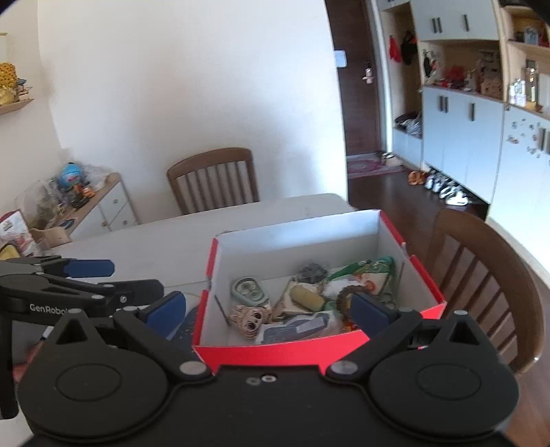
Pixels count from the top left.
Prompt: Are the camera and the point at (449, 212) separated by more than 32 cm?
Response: yes

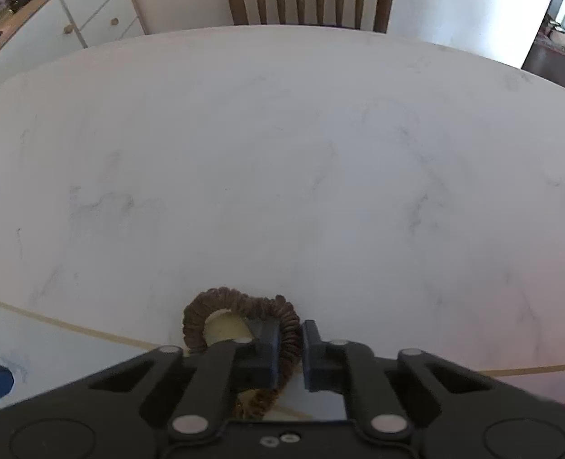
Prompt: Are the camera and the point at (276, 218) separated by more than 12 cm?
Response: yes

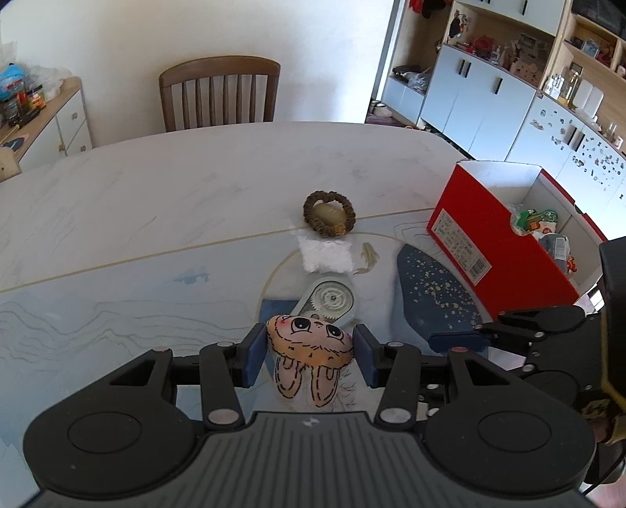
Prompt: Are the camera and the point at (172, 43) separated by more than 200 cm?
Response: no

